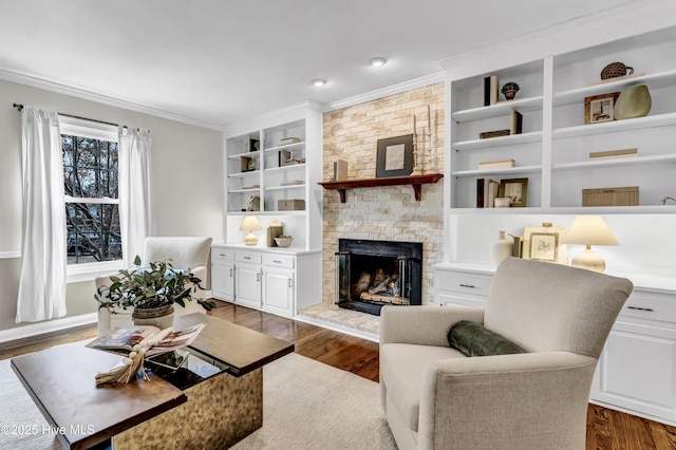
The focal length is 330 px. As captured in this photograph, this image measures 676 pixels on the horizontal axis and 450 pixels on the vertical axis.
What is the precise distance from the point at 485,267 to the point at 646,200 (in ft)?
3.81

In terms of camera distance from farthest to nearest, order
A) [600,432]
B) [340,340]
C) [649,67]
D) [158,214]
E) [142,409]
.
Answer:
1. [158,214]
2. [340,340]
3. [649,67]
4. [600,432]
5. [142,409]

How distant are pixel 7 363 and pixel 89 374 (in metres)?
2.01

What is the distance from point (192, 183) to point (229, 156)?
0.69 metres

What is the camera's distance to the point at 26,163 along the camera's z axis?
317 centimetres

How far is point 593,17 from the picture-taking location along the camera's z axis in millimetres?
2225

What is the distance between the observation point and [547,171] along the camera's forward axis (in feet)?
8.18

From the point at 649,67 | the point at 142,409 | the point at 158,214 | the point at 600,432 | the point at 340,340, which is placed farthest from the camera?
the point at 158,214

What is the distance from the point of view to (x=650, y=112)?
2.34m

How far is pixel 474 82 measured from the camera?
9.71 feet

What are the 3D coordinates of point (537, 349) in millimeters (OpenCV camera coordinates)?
(842, 525, 1408)

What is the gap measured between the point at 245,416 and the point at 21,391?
1.69 metres

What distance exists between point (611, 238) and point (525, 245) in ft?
1.89

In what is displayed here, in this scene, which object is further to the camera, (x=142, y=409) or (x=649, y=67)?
(x=649, y=67)

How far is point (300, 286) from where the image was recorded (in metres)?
3.89

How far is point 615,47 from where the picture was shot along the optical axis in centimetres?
232

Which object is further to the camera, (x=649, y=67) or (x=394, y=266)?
(x=394, y=266)

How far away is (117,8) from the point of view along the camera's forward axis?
2.16 m

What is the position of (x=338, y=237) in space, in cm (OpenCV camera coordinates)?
(1, 15, 407)

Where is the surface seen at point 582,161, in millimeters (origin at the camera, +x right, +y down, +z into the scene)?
(1865, -487, 2539)

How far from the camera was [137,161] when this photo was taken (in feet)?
13.1

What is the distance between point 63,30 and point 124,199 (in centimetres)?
192
